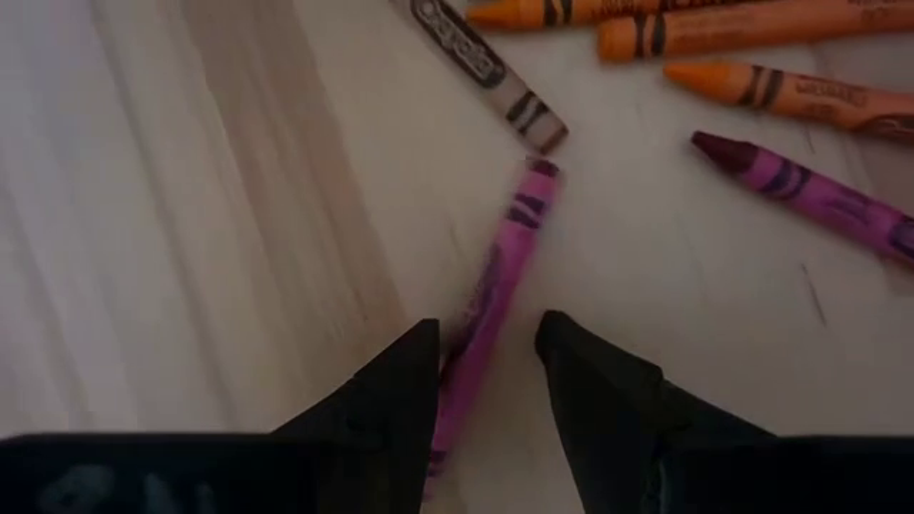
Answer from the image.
Prompt: Side offset from my fingertips to the purple crayon at (464, 359)?
Response: That's 0.009 meters left.

